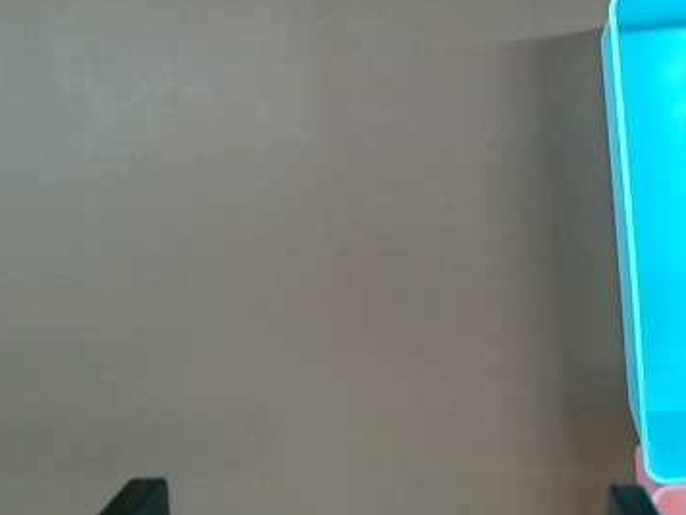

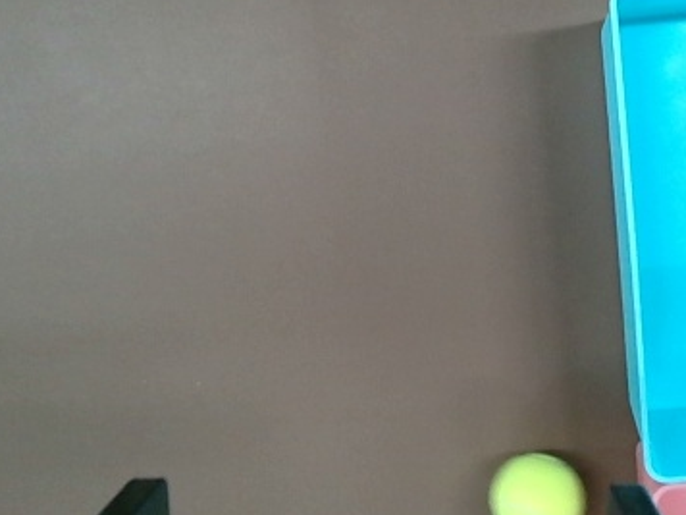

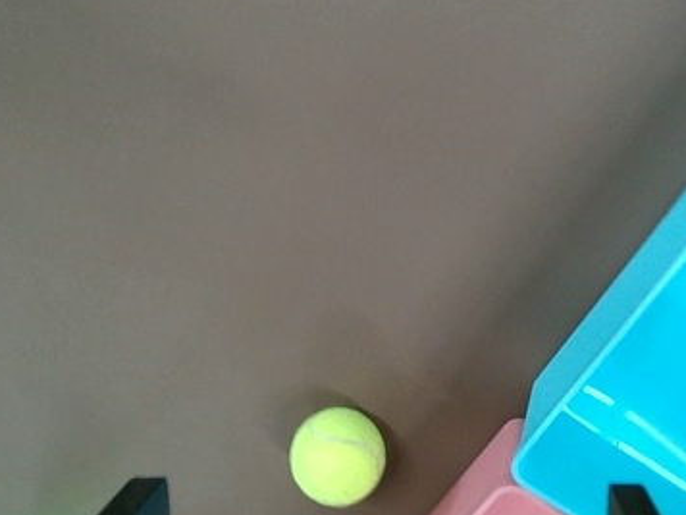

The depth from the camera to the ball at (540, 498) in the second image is 53.8 centimeters.
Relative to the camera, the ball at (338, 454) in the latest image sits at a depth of 51.5 centimeters.
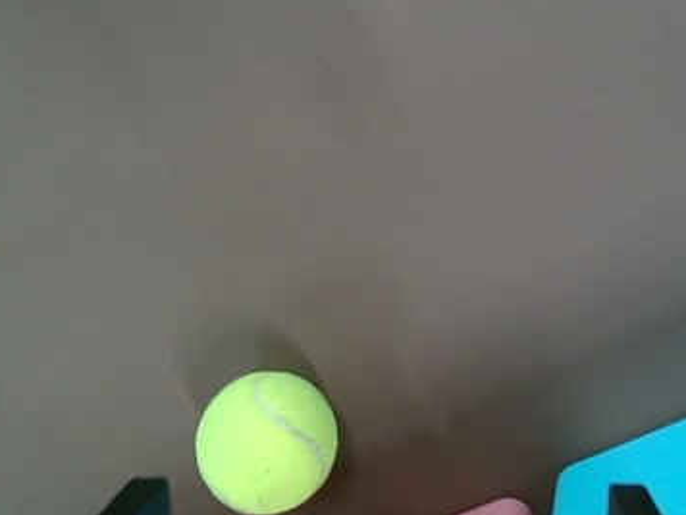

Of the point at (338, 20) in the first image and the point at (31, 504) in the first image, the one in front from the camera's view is the point at (338, 20) in the first image.
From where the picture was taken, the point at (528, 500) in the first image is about 58.2 centimeters away.
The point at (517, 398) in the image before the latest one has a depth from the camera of 51.9 centimeters.
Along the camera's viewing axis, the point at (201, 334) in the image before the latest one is 56.2 centimeters out.
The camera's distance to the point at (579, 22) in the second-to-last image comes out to 42.8 centimeters.
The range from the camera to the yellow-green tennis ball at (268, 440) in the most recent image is 35.2 centimeters.
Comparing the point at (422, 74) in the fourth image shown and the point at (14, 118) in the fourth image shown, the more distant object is the point at (14, 118) in the fourth image shown.
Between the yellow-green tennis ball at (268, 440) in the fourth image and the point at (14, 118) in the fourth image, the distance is 20.3 centimeters.
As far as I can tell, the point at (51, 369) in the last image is 42.6 centimeters from the camera.
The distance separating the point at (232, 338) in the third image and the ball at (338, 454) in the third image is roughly 11.5 centimeters.
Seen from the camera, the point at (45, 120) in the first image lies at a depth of 60.4 centimeters.
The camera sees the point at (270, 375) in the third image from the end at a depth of 59.8 centimeters.
